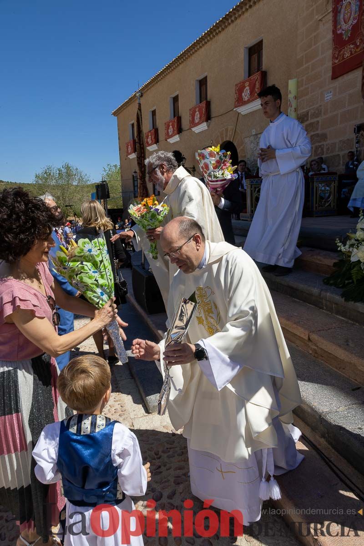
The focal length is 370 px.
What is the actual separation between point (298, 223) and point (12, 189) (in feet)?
11.8

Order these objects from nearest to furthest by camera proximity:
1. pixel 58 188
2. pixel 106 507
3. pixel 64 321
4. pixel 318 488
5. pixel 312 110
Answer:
1. pixel 106 507
2. pixel 318 488
3. pixel 64 321
4. pixel 312 110
5. pixel 58 188

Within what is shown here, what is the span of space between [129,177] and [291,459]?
2420 centimetres

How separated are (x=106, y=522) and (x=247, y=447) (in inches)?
31.4

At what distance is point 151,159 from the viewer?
3.95 m

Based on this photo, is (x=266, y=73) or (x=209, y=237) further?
(x=266, y=73)

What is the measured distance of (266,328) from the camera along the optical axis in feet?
6.44

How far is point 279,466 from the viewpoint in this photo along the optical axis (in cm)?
223

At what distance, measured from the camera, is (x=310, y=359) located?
320 cm

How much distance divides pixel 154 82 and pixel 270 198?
640 inches

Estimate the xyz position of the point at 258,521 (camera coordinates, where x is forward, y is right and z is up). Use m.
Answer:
(2.12, 0.44, -1.44)

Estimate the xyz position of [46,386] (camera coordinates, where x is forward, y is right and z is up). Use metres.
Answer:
(1.95, -0.72, -0.61)

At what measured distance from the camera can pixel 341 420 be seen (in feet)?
7.58

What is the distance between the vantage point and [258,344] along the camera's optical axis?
1.95 meters

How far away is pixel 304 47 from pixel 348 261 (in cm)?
765

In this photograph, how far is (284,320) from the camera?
3646mm

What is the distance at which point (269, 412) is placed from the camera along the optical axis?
198cm

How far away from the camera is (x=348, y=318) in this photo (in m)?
3.42

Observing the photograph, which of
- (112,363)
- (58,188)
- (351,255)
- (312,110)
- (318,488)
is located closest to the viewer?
(318,488)

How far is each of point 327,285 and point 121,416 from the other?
2472 millimetres

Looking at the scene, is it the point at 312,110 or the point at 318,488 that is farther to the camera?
the point at 312,110

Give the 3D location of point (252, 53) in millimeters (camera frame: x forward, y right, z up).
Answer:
(11578, 2229, 6947)

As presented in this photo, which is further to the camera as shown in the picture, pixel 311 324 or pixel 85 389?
pixel 311 324
